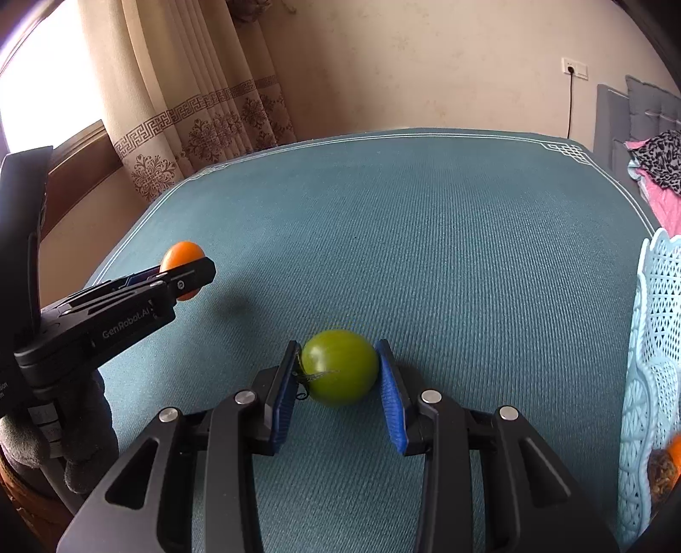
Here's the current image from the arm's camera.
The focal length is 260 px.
The orange tomato at x=182, y=253 is how far from the camera?

Maybe 16.0 cm.

The green tomato at x=341, y=367 — how wide is it in reality?

3.1 cm

Compute the depth of the green tomato at x=341, y=367 in camera coordinates.

The camera is 9.7 cm from the green tomato at x=341, y=367.

What distance separates the green tomato at x=341, y=367 from the orange tomato at x=182, y=253?

I get 13.7 cm.

